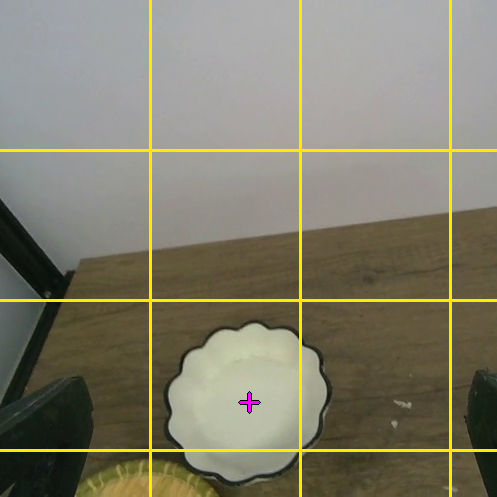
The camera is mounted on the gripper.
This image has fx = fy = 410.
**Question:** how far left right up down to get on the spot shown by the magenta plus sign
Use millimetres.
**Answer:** Move the gripper 26 millimetres to the left and 205 millimetres down.

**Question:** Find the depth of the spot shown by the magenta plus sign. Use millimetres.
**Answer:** It's 366 millimetres away.

